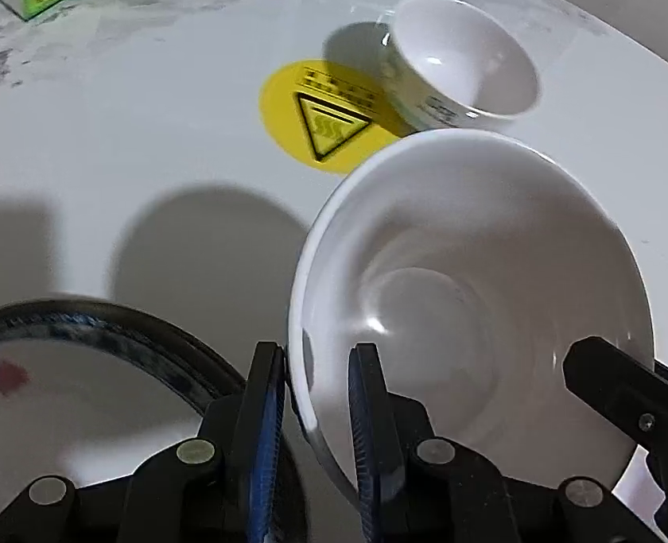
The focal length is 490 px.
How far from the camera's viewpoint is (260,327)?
0.804 feet

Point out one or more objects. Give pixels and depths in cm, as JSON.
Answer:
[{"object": "large plain white ceramic bowl", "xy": [474, 297], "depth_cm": 16.9}, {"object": "round yellow hot-surface sticker", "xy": [323, 114], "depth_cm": 31.0}]

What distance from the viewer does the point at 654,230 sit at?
1.228ft

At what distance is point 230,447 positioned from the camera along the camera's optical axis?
0.278 ft

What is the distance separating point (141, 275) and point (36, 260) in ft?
0.193

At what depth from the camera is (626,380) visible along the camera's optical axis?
0.116m

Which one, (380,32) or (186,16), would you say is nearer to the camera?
(186,16)

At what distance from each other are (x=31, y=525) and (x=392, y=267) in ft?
0.437

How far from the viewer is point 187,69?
29.4 cm

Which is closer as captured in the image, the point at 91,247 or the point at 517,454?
the point at 517,454

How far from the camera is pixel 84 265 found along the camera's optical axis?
0.229 metres

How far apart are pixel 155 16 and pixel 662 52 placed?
1.478 meters

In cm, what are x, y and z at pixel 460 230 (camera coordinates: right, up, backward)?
(4.2, 1.3, -15.7)

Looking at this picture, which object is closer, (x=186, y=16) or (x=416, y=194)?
(x=416, y=194)

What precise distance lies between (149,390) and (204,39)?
0.241m

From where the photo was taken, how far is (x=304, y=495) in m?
0.198

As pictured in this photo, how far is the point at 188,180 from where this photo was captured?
0.265 m

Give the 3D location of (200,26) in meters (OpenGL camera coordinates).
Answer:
(-0.096, 0.176, -0.312)
